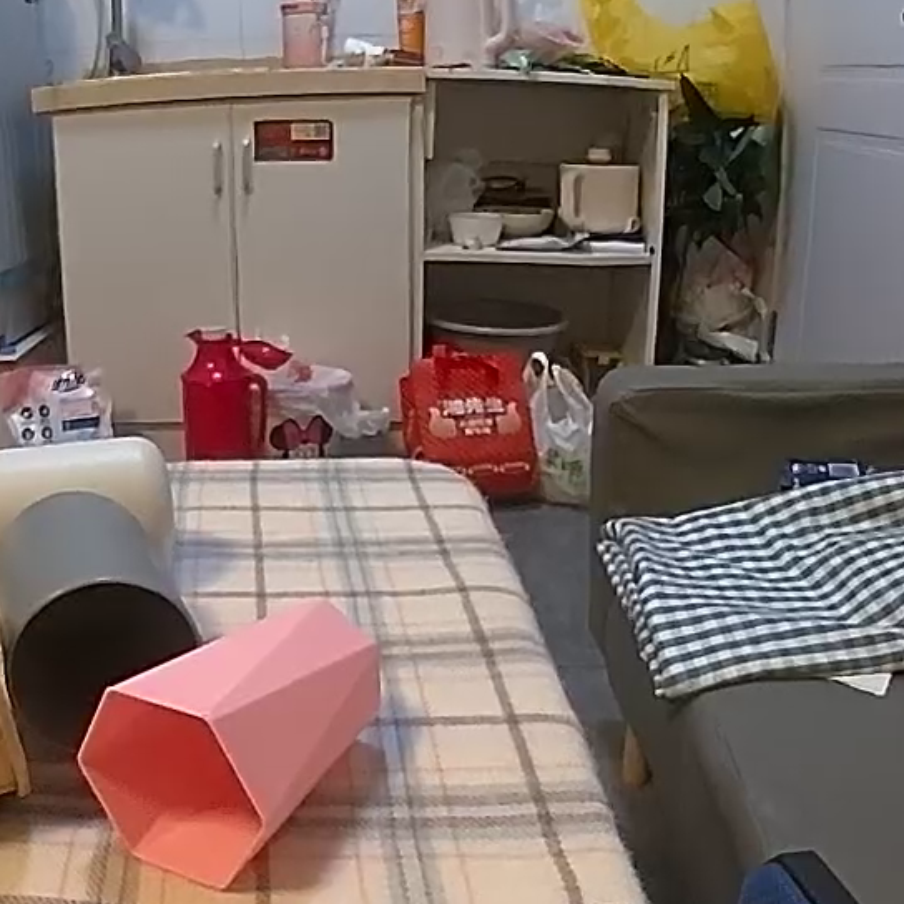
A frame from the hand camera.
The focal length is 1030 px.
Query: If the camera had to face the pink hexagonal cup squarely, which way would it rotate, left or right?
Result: left
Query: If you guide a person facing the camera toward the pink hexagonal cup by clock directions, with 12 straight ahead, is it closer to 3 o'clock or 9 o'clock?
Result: 3 o'clock
